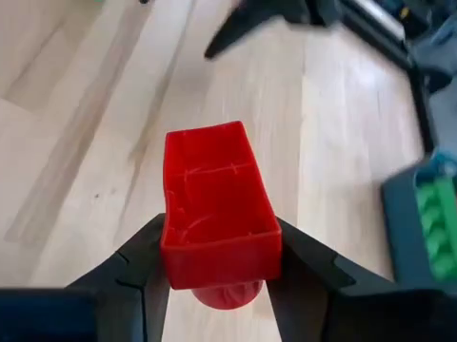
1. So how long's the red block at [220, 214]?
0.064 meters
2. how wide the red block at [220, 214] is?
0.031 meters
3. what is distance of the red block at [220, 214] to the camera
0.089 meters
